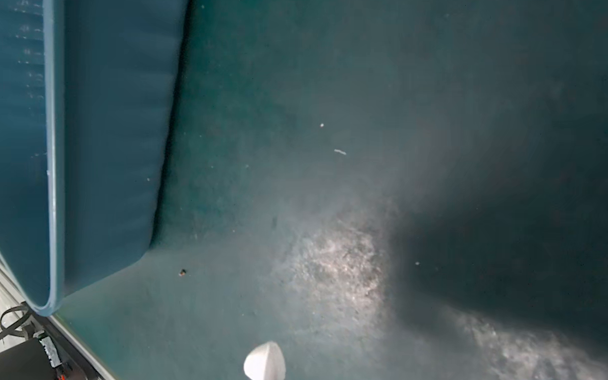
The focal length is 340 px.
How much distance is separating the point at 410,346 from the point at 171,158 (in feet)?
0.495

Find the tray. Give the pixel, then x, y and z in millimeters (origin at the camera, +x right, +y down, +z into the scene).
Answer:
(110, 77), at (-79, -43, 133)

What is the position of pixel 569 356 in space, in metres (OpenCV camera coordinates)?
(0.076, 0.046, 0.106)

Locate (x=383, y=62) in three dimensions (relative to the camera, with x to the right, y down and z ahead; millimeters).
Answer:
(26, -40, 123)

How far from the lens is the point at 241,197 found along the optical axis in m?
0.167

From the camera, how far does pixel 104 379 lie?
1.007 ft

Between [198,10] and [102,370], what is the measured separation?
317mm

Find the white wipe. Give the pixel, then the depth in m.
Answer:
(264, 365), 0.090 m

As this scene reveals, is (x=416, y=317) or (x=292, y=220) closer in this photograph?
(x=416, y=317)

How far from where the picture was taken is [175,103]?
7.17 inches

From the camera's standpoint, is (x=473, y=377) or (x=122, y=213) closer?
(x=473, y=377)

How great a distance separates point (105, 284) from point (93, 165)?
172mm

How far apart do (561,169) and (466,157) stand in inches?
0.90

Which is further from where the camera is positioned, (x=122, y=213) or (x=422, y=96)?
(x=122, y=213)

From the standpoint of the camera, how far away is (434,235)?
12.2cm

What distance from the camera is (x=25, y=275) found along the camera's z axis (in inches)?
7.27

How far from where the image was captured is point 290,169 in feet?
0.488

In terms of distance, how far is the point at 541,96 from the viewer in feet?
0.336

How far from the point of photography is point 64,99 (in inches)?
4.72
